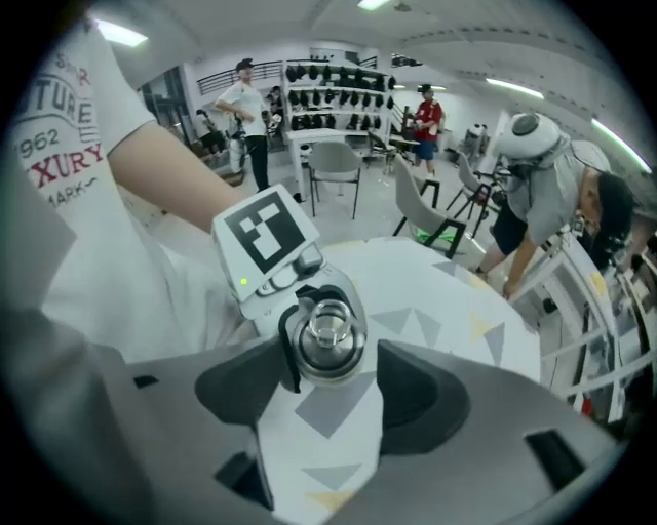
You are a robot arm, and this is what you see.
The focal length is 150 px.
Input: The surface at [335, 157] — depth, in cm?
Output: About 104.1 cm from the camera.
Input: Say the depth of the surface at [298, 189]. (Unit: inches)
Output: Somewhere near 79.5 in.
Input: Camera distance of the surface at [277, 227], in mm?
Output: It's about 122 mm away.
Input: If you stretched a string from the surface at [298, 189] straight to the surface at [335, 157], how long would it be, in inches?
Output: Just about 44.2 in.
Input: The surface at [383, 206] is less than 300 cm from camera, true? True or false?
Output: true
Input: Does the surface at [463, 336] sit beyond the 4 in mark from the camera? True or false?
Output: true
